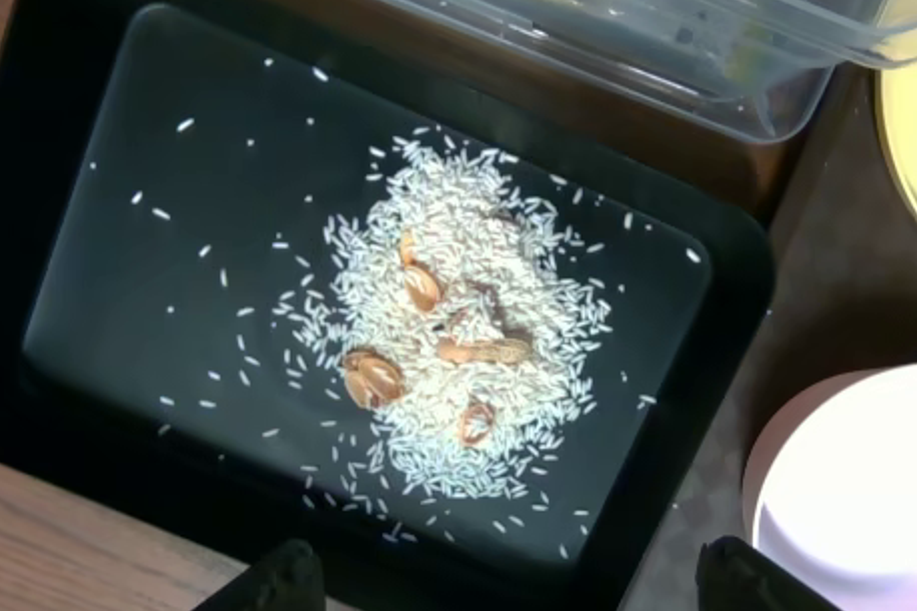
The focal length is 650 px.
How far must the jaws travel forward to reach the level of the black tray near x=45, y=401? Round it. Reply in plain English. For the fingertips to be even with the black tray, the arm must advance 16cm.
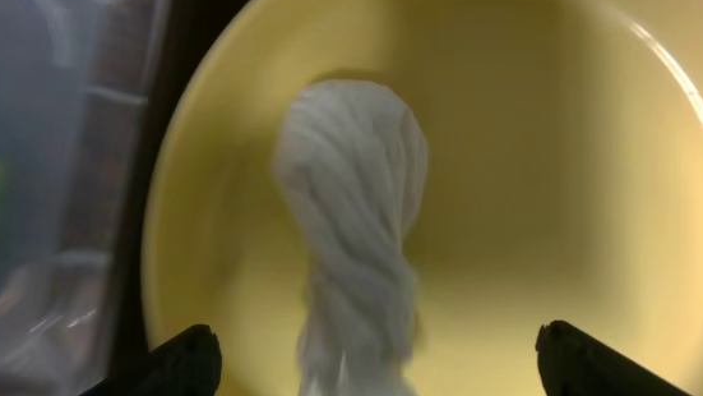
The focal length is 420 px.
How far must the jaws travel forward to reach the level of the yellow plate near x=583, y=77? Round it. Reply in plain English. For the fingertips to be even with the yellow plate, the arm must advance 6cm.
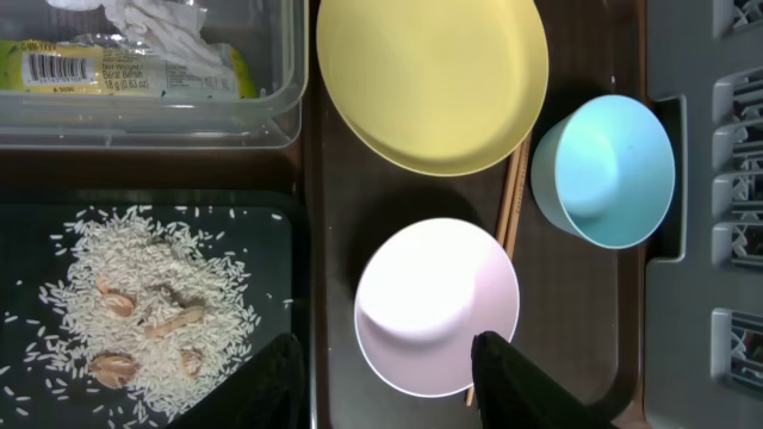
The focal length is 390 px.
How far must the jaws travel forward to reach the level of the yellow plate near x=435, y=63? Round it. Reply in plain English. For the fingertips to be even with the yellow plate, the arm must advance 26cm.
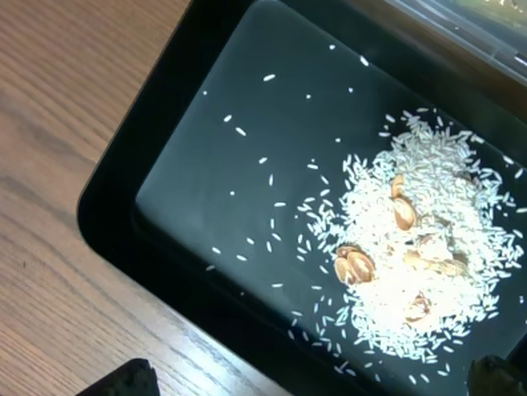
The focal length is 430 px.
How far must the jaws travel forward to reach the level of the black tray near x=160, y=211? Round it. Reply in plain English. For the fingertips to be even with the black tray near x=160, y=211, the arm must advance 19cm.
